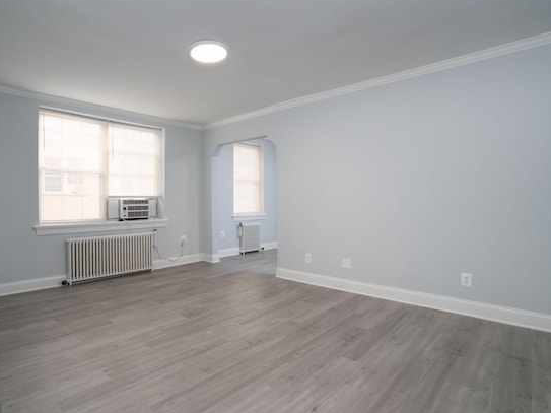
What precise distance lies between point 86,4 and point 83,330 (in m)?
2.80

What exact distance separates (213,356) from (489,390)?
6.28ft

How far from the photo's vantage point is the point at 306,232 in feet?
15.3

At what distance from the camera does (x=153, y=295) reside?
3974 mm

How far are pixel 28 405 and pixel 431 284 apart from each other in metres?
3.72

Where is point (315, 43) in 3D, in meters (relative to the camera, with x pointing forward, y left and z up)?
(2.96, -0.36, 1.52)

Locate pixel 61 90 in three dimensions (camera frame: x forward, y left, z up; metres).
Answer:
(4.01, 2.87, 1.55)

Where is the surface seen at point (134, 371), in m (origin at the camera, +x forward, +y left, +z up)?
(2.20, 1.03, -1.21)

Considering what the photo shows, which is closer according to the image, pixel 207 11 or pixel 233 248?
pixel 207 11

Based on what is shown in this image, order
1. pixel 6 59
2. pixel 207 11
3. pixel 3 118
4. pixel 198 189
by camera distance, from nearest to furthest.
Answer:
pixel 207 11 → pixel 6 59 → pixel 3 118 → pixel 198 189

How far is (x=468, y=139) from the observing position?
336 cm

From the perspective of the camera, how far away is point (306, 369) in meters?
2.29

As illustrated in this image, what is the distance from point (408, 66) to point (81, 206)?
4872 millimetres

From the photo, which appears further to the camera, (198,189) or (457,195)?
(198,189)

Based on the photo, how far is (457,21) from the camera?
8.87 ft

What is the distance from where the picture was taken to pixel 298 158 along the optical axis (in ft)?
15.5

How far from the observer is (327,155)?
4419 millimetres

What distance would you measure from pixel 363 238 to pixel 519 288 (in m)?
1.58

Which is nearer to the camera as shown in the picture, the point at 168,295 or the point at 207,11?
the point at 207,11

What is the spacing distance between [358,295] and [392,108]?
2.35 m

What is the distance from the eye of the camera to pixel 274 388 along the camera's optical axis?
206cm

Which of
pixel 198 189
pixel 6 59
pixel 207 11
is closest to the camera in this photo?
pixel 207 11

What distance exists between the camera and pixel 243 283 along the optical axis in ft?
15.1
